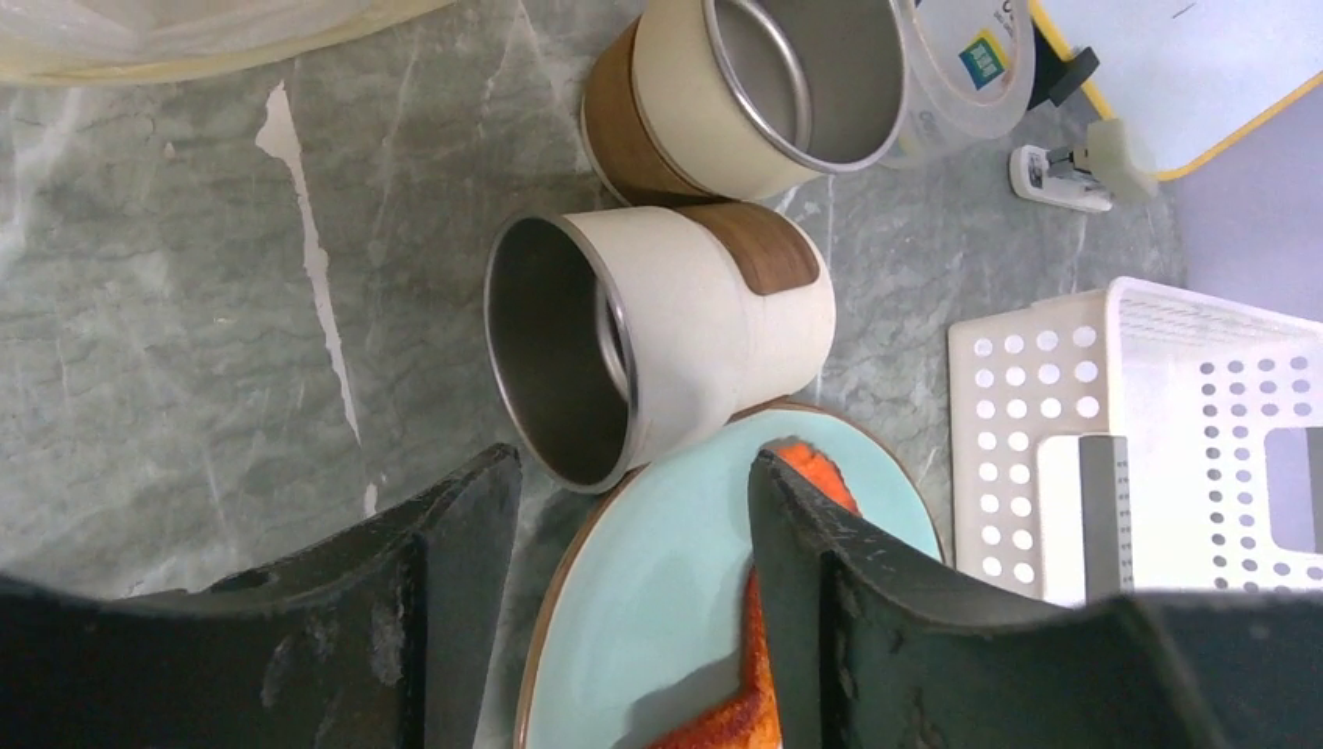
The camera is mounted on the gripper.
Q: Is the width of the mug at column 659, row 308 above 3 centimeters? Yes or no?
A: Yes
Q: Distance of the mug at column 659, row 308 relative to the light blue plate at column 631, row 667? Round it.
A: About 13 centimeters apart.
Q: How far is the mug at column 659, row 308 from where the picture was taken? Round it.
A: I'd say 16 centimeters.
